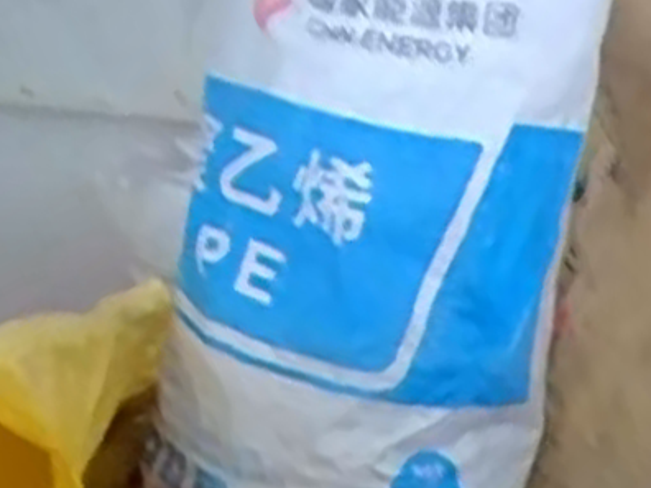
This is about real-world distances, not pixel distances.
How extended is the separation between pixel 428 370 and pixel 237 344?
0.176 m

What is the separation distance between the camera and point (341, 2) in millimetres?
1049

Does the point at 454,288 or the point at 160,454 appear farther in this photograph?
the point at 160,454

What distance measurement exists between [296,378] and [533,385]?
21.8cm

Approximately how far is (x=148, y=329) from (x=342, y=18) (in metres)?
0.372

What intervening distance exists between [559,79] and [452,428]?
31.5 centimetres

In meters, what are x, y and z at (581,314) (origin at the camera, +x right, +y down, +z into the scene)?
(0.252, 0.070, 1.236)

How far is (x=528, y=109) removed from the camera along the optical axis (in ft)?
3.465

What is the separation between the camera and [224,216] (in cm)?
113.5

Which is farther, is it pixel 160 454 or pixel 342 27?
pixel 160 454

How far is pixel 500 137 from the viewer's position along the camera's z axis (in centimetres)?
104.2

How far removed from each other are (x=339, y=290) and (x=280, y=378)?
0.327 ft

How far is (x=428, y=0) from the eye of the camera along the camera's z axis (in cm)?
104.8

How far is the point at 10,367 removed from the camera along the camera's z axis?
3.367 ft

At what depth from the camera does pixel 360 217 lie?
3.440 ft

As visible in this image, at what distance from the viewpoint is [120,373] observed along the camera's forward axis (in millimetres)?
1143

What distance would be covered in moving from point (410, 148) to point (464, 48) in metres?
0.095

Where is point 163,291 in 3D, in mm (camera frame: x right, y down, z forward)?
(-167, 49, 1295)

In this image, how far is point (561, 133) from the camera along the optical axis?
3.553 feet

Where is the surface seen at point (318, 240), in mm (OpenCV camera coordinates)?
(-6, -3, 1073)
